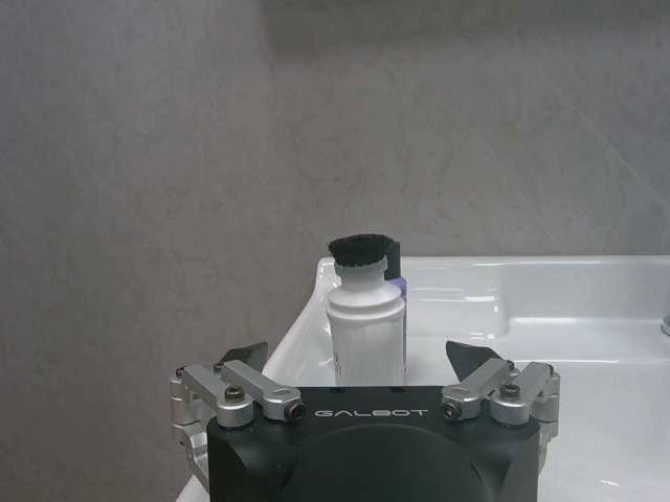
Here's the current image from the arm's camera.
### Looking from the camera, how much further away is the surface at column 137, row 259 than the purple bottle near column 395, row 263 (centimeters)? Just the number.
24.4

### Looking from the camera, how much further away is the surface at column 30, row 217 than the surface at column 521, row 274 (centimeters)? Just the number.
11.1

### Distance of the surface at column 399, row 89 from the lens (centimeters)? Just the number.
46.3

